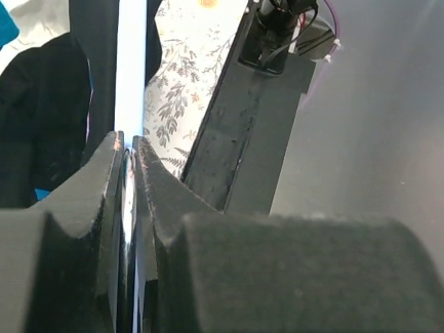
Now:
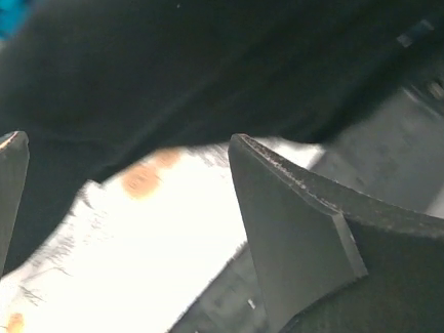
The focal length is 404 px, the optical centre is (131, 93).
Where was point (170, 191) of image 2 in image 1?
hidden
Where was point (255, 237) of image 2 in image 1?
on the gripper
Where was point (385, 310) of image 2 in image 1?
on the gripper
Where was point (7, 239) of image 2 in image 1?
on the gripper
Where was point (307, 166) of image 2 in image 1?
[188, 145]
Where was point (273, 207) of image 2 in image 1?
on the gripper
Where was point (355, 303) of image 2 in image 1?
on the gripper
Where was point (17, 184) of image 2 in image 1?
on the gripper
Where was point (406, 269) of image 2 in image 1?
on the gripper
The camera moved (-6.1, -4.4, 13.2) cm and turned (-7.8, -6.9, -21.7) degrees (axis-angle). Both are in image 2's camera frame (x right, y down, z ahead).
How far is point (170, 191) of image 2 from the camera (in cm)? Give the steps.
Same point in image 1: hidden, so can't triangulate
Depth by eye ≈ 41.3 cm
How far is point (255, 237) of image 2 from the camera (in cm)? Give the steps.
Same point in image 1: it moves with the camera, so can't triangulate
Depth by eye ≈ 11.9 cm
